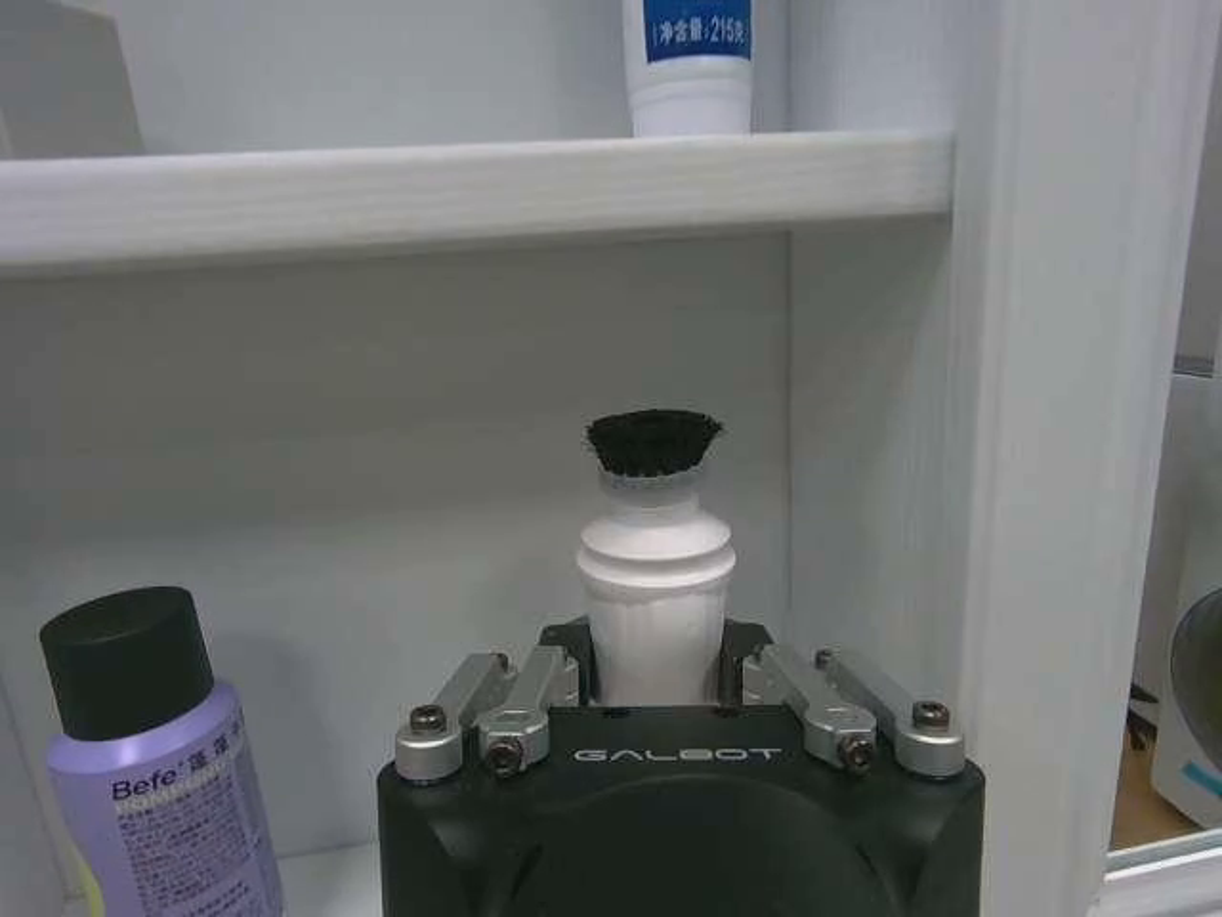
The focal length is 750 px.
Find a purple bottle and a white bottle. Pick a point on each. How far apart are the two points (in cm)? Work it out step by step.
Purple bottle: pixel (155, 782), depth ≈ 18.4 cm
White bottle: pixel (690, 48), depth ≈ 19.0 cm
Gap in the image plane ≈ 22.7 cm
Depth gap = 19.0 - 18.4 = 0.6 cm
Total distance = √(gap in the image plane² + depth gap²) = √(22.7² + 0.6²) = 22.7 cm
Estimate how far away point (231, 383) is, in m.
0.232
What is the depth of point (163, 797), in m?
0.185
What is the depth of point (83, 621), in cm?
19.0
